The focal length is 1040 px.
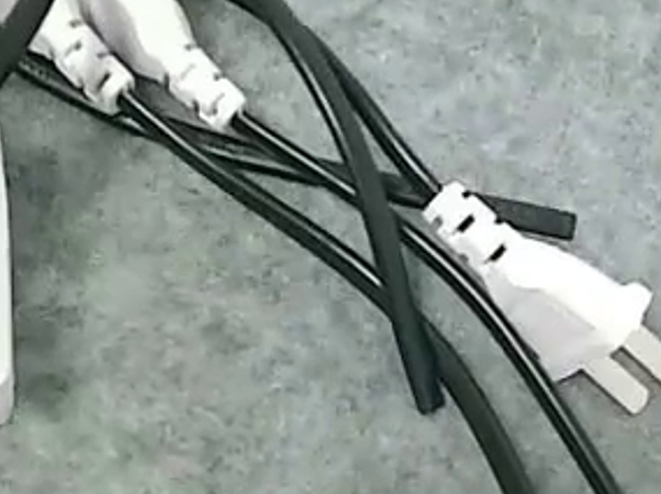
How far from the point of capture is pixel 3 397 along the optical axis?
0.527 ft

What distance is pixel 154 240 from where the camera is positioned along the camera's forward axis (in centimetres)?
18.7

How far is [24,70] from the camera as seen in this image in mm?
199

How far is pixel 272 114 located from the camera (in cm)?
20.5

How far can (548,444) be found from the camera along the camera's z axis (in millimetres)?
181

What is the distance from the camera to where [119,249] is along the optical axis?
0.19m

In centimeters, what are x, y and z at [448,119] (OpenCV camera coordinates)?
(2.3, -2.5, 21.1)

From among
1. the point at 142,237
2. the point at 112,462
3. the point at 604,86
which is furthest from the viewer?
the point at 604,86

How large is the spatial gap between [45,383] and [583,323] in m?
0.09

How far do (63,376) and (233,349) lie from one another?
0.03 meters

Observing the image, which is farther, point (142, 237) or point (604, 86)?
point (604, 86)

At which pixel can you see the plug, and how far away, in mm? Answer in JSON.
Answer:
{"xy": [560, 295], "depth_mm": 182}

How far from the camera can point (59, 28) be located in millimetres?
196

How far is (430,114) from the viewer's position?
211 millimetres

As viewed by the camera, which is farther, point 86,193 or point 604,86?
point 604,86

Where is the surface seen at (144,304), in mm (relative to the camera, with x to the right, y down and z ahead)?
(-32, 10, 181)

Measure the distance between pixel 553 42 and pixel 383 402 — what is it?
91mm

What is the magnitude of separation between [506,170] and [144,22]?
0.242 ft
